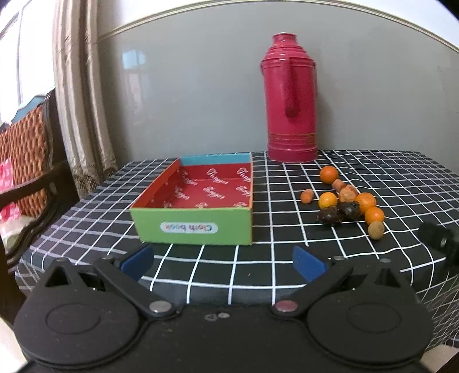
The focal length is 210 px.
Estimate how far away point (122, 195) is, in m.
0.45
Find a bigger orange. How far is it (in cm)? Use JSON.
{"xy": [329, 174], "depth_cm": 39.4}
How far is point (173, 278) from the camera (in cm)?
22.8
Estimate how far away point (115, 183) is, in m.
0.54
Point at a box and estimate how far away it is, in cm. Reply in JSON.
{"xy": [211, 189], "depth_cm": 42.9}
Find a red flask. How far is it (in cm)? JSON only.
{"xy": [287, 67], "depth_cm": 40.8}
